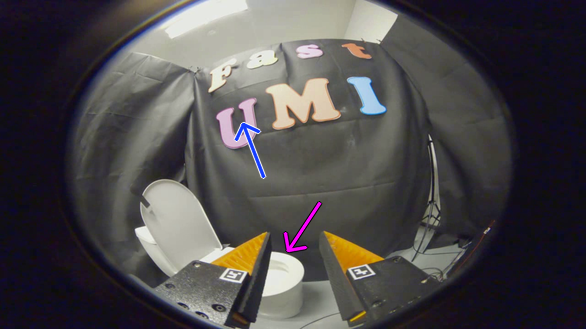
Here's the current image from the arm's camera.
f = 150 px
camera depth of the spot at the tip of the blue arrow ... 76.5 cm
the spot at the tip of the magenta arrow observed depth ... 70.0 cm
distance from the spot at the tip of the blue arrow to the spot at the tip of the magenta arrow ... 85.9 cm
